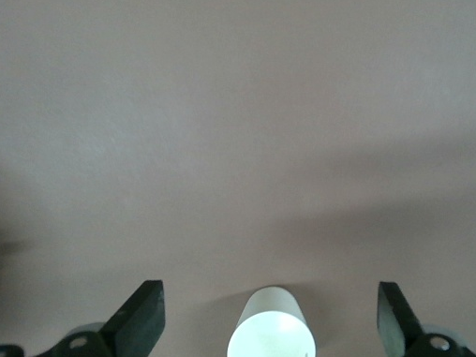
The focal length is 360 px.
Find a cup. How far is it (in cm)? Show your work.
Position in the image: (271, 348)
Endpoints: (232, 334), (312, 334)
Size in the image = 312 - 232 = 80 px
Real size ~ 7.0 cm
Depth = focal length * real size / size in the image = 360 * 7.0 / 80 = 31.5 cm
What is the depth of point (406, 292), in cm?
40.8
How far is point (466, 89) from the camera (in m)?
0.404
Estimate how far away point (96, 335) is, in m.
0.109
